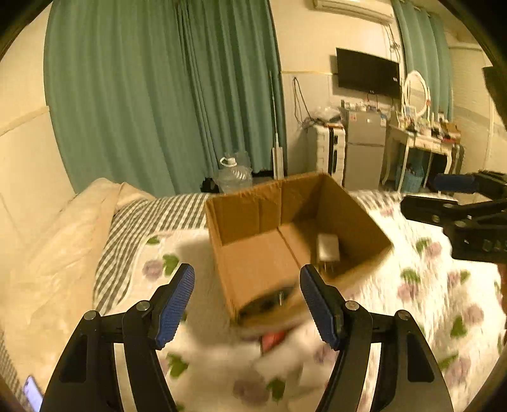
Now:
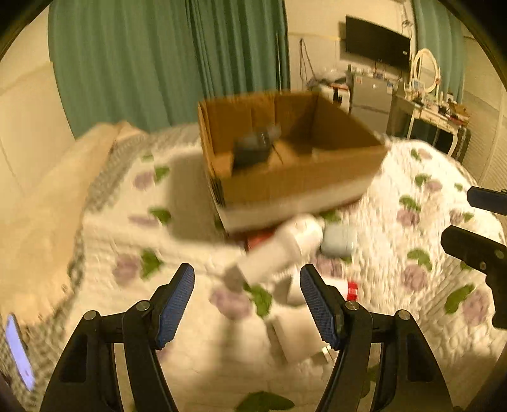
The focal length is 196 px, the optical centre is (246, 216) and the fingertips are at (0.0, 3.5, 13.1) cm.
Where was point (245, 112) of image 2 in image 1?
[253, 204]
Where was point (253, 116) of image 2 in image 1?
[260, 207]
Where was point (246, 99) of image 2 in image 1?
[253, 190]
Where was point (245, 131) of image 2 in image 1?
[252, 221]
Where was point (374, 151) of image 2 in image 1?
[381, 255]
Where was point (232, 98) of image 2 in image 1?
[239, 189]
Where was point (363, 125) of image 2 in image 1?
[370, 214]
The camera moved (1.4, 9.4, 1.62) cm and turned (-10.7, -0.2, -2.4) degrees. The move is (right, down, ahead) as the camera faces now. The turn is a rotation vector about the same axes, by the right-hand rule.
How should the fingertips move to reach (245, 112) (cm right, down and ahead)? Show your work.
Match in image 1: (253, 204)
Lens distortion: too large to triangulate
Depth by eye ≈ 29.3 cm
Right of the camera ≈ -0.1 cm
Down from the camera ≈ -17.4 cm
Offset = (right, down, depth) - fingertips = (-0.1, -17.4, 29.3) - (0.0, 3.5, 13.1) = (-0.1, -20.9, 16.2) cm
Between the fingers? no
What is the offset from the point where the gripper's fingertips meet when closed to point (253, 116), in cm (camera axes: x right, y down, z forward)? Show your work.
Match in image 1: (260, 207)
Lens distortion: too large to triangulate
Depth by eye ≈ 30.2 cm
Right of the camera ≈ 1.2 cm
Down from the camera ≈ -17.1 cm
Offset = (right, down, depth) - fingertips = (1.2, -17.1, 30.2) - (0.0, 3.5, 13.1) = (1.2, -20.6, 17.1) cm
Between the fingers? no
